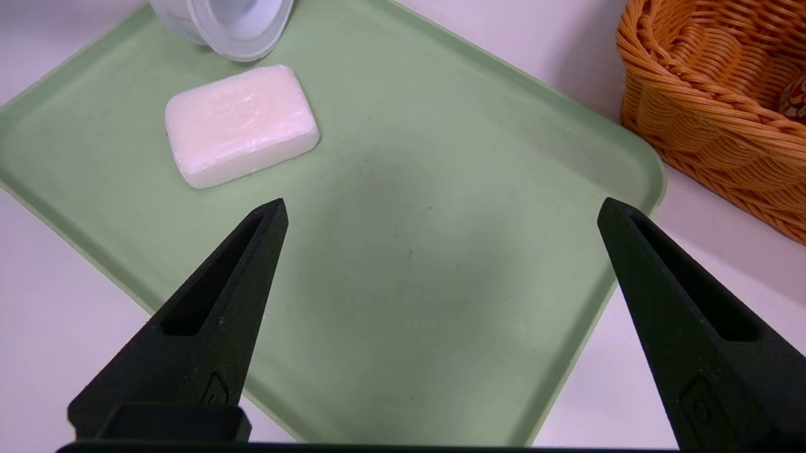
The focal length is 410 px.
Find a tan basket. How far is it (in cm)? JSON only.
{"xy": [705, 119], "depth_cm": 20.0}
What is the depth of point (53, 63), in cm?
29.6
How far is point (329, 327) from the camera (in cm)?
23.2
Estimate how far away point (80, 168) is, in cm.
26.4
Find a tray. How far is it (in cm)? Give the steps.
Pixel: (440, 158)
Opposite edges: (62, 64), (582, 350)
Span in pixels = sqrt((582 - 62)^2 + (350 - 64)^2) = 593 px
True span ≈ 38.6 cm
Distance from the camera = focal length * true span / span in pixels = 410 * 38.6 / 593 = 26.7 cm
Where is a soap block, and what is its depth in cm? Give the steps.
Pixel: (243, 122)
Opposite edges: (171, 149), (307, 100)
Span in pixels = sqrt((307 - 171)^2 + (149 - 100)^2) = 145 px
True span ≈ 8.5 cm
Distance from the camera = focal length * true span / span in pixels = 410 * 8.5 / 145 = 24.0 cm
